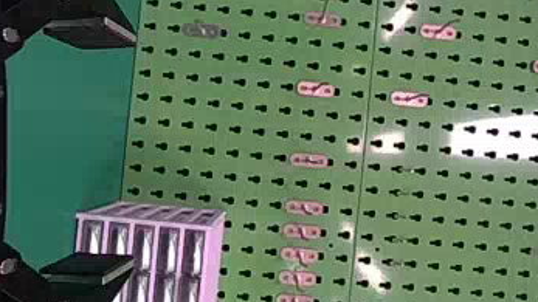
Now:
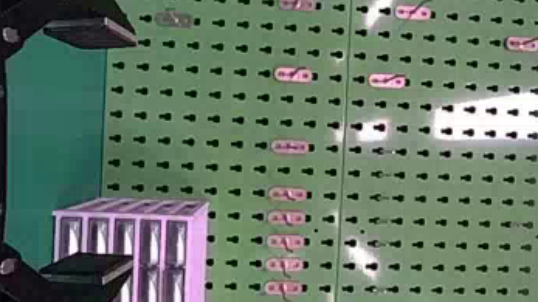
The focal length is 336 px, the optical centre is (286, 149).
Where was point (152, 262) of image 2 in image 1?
[169, 269]
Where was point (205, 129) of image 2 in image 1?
[225, 139]
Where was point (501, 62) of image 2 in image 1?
[527, 85]
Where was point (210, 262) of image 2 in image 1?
[223, 271]
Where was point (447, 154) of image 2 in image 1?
[467, 175]
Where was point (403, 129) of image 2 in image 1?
[423, 148]
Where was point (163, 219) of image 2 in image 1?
[182, 227]
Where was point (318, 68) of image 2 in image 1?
[341, 84]
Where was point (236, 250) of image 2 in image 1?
[250, 261]
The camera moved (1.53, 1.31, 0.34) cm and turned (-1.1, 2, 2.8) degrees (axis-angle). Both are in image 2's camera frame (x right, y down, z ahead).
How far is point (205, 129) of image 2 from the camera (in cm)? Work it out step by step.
In image 1: (225, 139)
Lens distortion: small
Corrected for the turn = (225, 139) rotated by (1.1, -2, -2.8) degrees = (212, 136)
Shift in x = 212 − 205 = 7 px, too small to triangulate
Depth ≈ 68.4 cm
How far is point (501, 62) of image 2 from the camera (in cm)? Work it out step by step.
In image 1: (527, 85)
Lens distortion: small
Corrected for the turn = (527, 85) rotated by (1.1, -2, -2.8) degrees = (507, 69)
Shift in y = 69 − 62 = 7 px, too small to triangulate
Depth ≈ 71.5 cm
